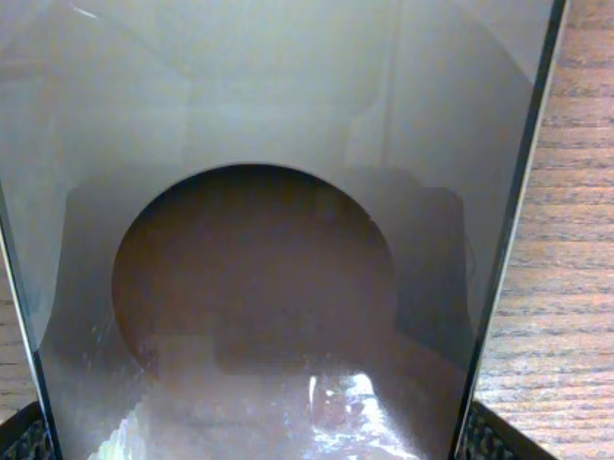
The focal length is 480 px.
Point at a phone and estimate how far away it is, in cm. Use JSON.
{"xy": [254, 154], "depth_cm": 6.9}
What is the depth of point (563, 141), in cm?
7.6
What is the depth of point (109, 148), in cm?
6.9
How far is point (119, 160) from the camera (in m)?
0.070
